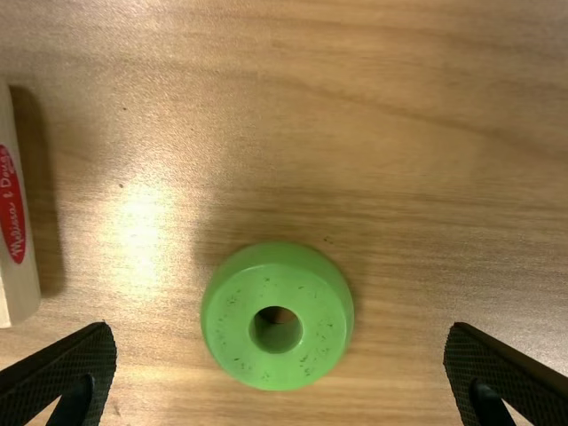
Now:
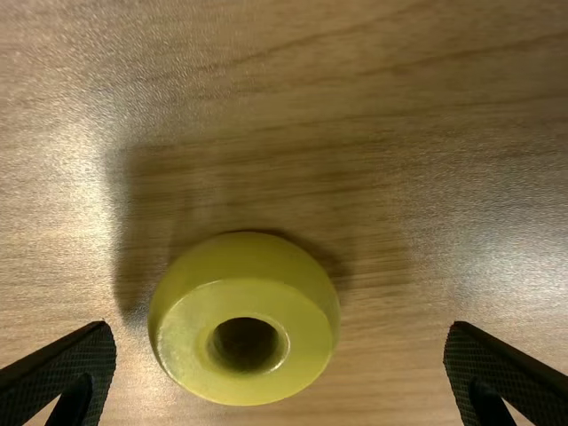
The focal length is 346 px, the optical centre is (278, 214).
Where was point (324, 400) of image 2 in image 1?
[512, 21]
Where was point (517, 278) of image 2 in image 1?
out of view
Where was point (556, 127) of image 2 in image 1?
out of view
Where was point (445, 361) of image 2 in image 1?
on the gripper
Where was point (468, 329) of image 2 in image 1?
on the gripper
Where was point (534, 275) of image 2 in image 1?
out of view
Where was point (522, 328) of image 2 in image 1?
out of view
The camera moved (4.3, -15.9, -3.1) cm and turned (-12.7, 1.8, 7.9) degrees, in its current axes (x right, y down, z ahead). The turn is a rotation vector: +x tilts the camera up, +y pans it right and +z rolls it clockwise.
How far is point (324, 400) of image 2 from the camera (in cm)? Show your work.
Match in image 1: (512, 21)
Lens distortion: small
Corrected for the turn = (512, 21) rotated by (12.7, -1.8, -7.9) degrees = (498, -127)
Parallax in y = -127 - 400 = -527 px
Pixels from centre = -127 - 214 = -341 px
Depth = (focal length * move down - pixels from centre * move ahead) / parallax = (346 * (-15.9) - (-341) * (-3.1)) / (-527) = (-5501.4 - 1057.1) / (-527) = -6558.5 / (-527) = 12.4 cm
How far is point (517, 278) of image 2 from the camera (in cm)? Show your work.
Match in image 1: out of view, so can't triangulate
Depth ≈ 10.2 cm
